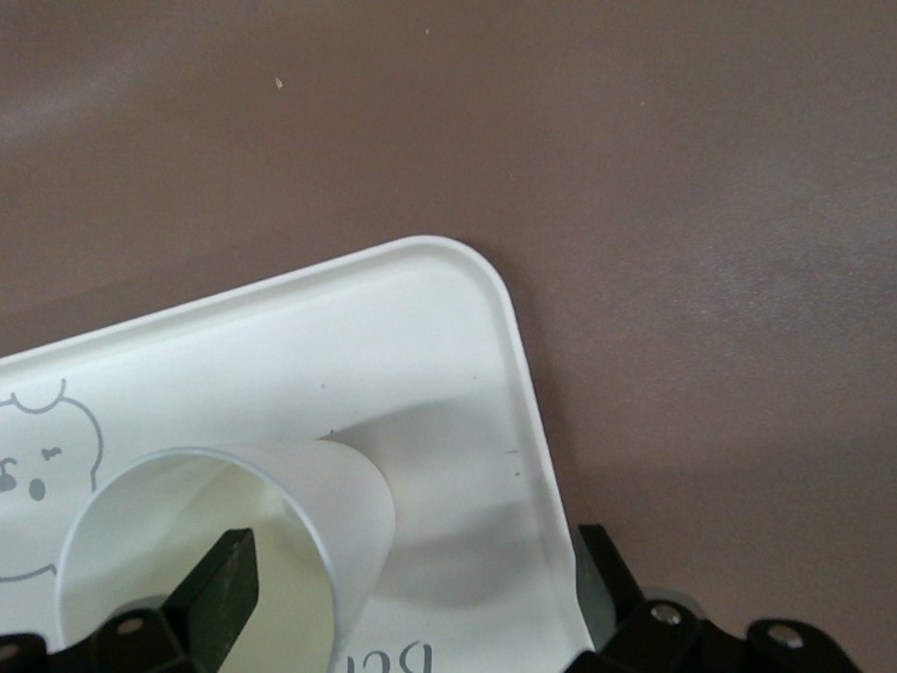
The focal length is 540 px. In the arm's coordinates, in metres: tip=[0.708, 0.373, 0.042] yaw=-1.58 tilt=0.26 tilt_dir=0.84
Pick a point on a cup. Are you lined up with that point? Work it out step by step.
Cup: pixel (313, 501)
Spot straight below the gripper: (444, 503)
Error right in the picture ~ -0.020 m
Error up in the picture ~ 0.016 m
Picture right, in the arm's axes = (cos(yaw), sin(yaw)) = (cos(-1.58), sin(-1.58)) = (-0.009, -1.000)
Picture up, in the arm's axes = (-sin(yaw), cos(yaw)) = (1.000, -0.009)
Move = error right * picture right + error up * picture up = -0.020 * (-0.009, -1.000) + 0.016 * (1.000, -0.009) = (0.016, 0.020) m
New position = tip + move = (0.708, 0.373) + (0.016, 0.020) = (0.724, 0.393) m
Distance to move = sqrt(0.016**2 + 0.020**2) = 0.026 m
Lined up (within 0.02 m)? 0.026 >= 0.02, so no
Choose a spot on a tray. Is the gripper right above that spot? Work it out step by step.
Tray: pixel (384, 349)
Spot straight below the gripper: (444, 503)
Error right in the picture ~ -0.022 m
Error up in the picture ~ 0.058 m
Picture right, in the arm's axes = (cos(yaw), sin(yaw)) = (cos(-1.58), sin(-1.58)) = (-0.009, -1.000)
Picture up, in the arm's axes = (-sin(yaw), cos(yaw)) = (1.000, -0.009)
Move = error right * picture right + error up * picture up = -0.022 * (-0.009, -1.000) + 0.058 * (1.000, -0.009) = (0.058, 0.021) m
New position = tip + move = (0.708, 0.373) + (0.058, 0.021) = (0.766, 0.394) m
Distance to move = sqrt(0.058**2 + 0.021**2) = 0.062 m
Lined up (within 0.02 m)? 0.062 >= 0.02, so no
